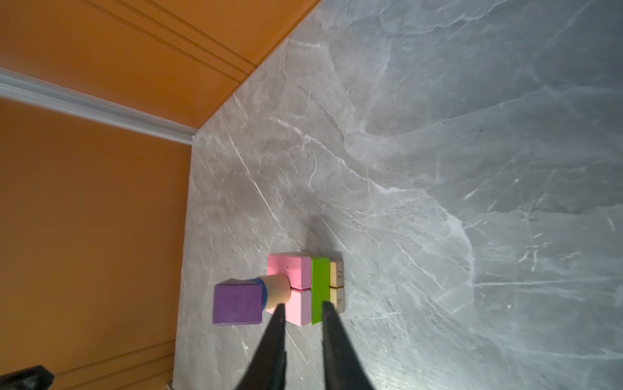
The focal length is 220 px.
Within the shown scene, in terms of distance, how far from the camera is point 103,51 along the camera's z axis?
458 mm

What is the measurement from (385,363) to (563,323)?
13.4cm

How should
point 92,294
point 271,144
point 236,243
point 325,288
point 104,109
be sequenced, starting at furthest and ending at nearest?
point 104,109 → point 92,294 → point 236,243 → point 271,144 → point 325,288

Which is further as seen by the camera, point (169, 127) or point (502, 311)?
point (169, 127)

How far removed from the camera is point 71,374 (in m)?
0.523

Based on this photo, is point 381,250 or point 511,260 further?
point 381,250

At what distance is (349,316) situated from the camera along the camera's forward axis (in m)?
0.240

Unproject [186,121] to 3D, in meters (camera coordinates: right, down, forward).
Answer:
(-0.390, -0.210, 0.723)

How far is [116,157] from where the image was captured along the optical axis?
25.08 inches

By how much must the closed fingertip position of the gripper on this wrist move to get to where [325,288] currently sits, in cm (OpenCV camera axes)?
(2.4, 5.1, 14.5)

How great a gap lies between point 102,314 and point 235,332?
0.438 m

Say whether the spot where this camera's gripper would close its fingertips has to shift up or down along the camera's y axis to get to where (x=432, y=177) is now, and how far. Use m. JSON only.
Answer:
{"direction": "up", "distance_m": 0.060}

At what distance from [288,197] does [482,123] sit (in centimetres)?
24.4

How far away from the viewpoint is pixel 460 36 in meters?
0.194

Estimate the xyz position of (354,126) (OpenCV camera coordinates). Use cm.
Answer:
(6.1, -7.1, 26.6)

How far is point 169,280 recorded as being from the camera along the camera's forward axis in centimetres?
67.8

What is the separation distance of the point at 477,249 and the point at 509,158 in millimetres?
67

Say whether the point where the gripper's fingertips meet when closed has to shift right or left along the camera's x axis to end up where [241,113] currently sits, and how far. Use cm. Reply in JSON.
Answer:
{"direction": "left", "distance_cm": 14.2}

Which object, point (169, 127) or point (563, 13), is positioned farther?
point (169, 127)

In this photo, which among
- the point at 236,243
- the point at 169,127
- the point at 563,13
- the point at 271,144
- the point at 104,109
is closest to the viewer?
the point at 563,13

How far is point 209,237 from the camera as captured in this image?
54.8 cm

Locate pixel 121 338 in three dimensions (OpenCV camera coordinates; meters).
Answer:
(-0.495, 0.379, 0.589)

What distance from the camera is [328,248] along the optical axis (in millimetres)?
272

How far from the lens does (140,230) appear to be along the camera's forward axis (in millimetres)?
648

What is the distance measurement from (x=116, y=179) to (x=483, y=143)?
2.699 feet

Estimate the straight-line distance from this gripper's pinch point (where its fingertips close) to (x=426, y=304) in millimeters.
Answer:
148

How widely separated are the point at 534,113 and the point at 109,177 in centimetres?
85.6
